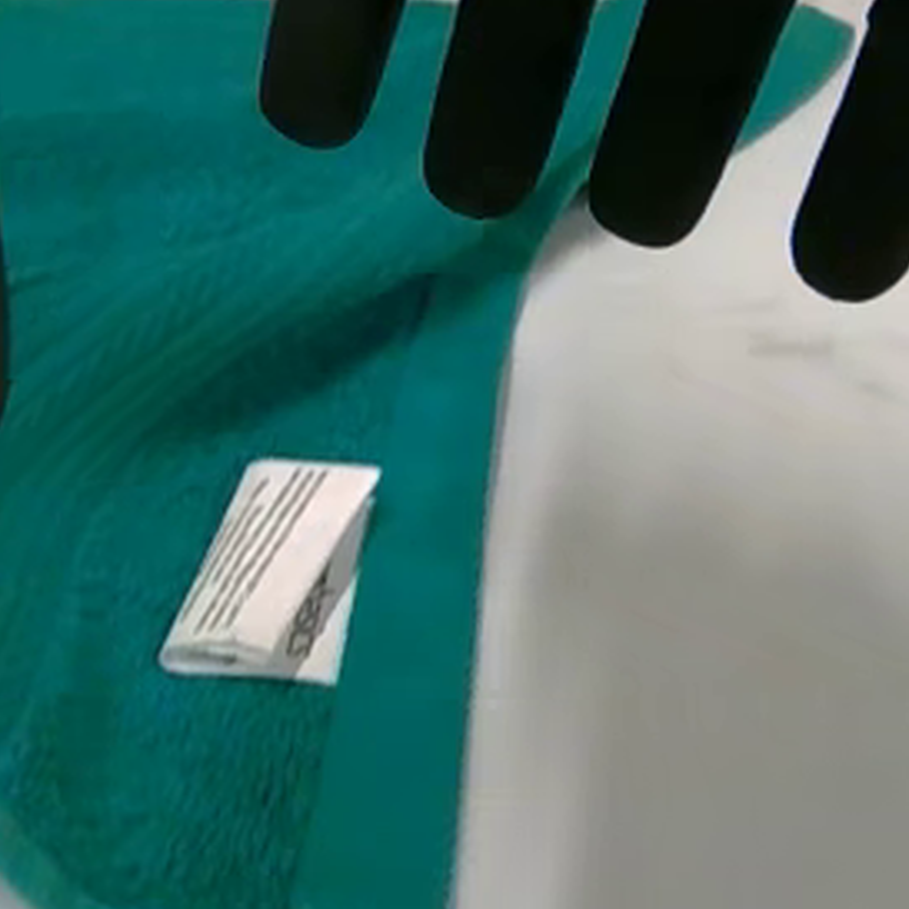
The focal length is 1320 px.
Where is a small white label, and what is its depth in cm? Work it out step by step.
Location: (271, 574)
Edge pixels: (204, 557), (355, 586)
Span in pixels = √((355 - 204)² + (586 - 557)²) = 154 px
Actual span ≈ 2.5 cm
Depth = focal length × actual span / span in pixels = 1320 × 2.5 / 154 = 21.4 cm
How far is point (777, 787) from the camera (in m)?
0.189
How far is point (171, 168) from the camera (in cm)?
34.7
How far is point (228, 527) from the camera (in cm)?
22.3
